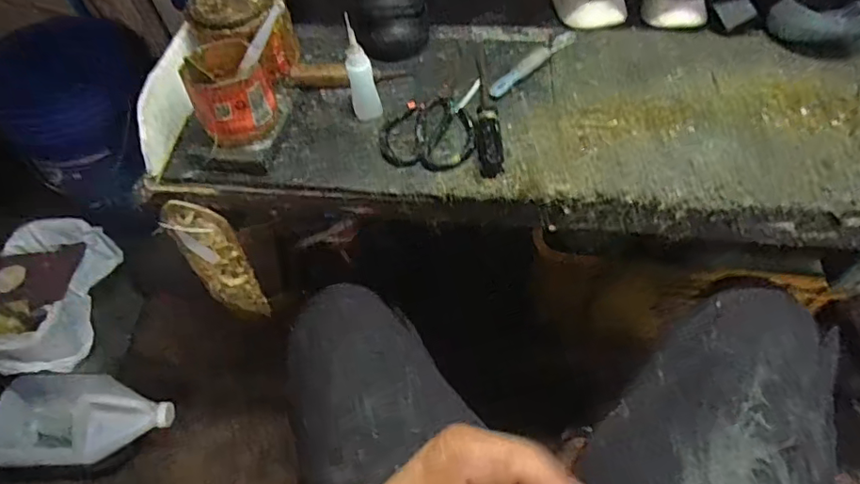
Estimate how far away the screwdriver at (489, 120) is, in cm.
60.2
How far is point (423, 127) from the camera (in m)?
0.591
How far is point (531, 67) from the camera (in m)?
0.638
